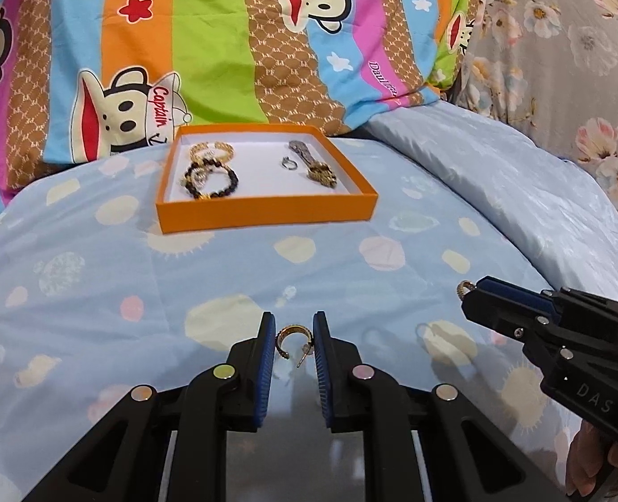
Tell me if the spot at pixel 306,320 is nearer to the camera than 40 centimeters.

Yes

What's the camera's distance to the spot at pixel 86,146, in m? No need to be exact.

0.31 meters, roughly.

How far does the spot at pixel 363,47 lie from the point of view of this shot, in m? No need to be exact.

I'd say 0.53 meters.

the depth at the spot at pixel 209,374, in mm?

Somewhere near 74 millimeters.

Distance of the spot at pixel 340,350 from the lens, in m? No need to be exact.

Close to 0.09 meters.

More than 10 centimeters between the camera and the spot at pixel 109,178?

Yes

